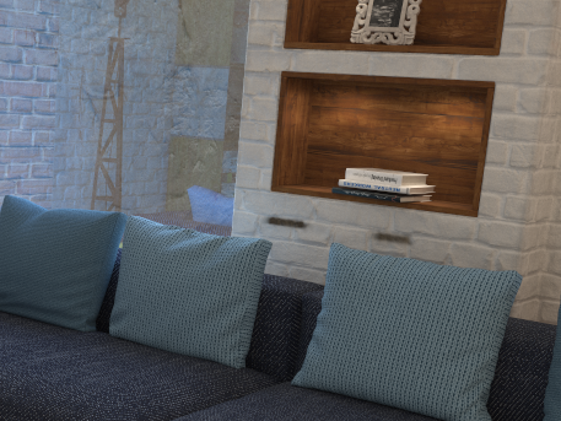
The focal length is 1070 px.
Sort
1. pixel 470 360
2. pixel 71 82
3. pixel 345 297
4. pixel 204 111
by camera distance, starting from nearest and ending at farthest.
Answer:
pixel 470 360
pixel 345 297
pixel 204 111
pixel 71 82

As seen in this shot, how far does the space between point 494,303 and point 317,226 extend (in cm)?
81

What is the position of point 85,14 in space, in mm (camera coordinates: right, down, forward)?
(-755, -753, 4186)

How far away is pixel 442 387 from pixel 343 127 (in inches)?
43.8

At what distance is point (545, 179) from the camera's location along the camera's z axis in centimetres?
312

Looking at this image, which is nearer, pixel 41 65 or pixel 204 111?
pixel 204 111

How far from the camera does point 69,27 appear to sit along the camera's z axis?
4232 mm

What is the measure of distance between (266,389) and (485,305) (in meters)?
0.62

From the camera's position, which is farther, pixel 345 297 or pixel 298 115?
pixel 298 115

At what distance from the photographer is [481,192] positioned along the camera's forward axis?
3.10m

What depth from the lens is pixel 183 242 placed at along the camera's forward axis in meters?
3.24

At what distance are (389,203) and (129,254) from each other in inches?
31.5

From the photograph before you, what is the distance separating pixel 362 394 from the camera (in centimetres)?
278

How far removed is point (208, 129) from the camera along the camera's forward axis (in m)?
3.91

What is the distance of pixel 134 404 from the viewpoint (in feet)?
8.64

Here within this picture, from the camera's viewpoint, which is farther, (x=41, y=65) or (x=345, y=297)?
(x=41, y=65)

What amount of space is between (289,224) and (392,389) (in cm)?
86

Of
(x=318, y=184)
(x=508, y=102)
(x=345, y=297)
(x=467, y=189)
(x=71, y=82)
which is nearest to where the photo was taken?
(x=345, y=297)

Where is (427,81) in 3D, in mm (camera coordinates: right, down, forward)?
(411, -358, 3179)

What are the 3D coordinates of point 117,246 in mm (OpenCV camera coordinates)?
(-524, 113, 3425)

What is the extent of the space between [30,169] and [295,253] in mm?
1474

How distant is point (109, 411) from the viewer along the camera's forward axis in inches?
101

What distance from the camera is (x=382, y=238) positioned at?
327 cm
